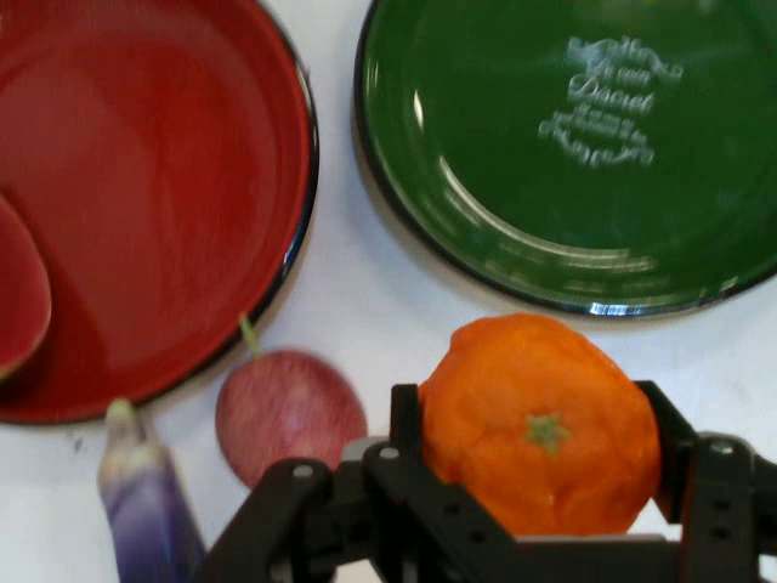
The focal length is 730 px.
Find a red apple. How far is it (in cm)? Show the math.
Pixel: (288, 413)
Endpoints: (216, 431), (357, 395)
Apparent size = √((357 - 216)² + (431 - 395)²) = 146 px
Actual size ≈ 5.9 cm
Depth = focal length · actual size / apparent size = 730 · 5.9 / 146 = 29.5 cm
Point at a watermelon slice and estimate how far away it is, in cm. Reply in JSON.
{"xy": [18, 292], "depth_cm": 34.6}
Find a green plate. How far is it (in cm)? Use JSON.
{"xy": [571, 146], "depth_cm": 34.8}
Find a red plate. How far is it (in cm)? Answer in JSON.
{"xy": [158, 205], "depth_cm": 36.7}
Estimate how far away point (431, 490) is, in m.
0.118
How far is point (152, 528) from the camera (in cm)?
30.2
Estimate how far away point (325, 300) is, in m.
0.352
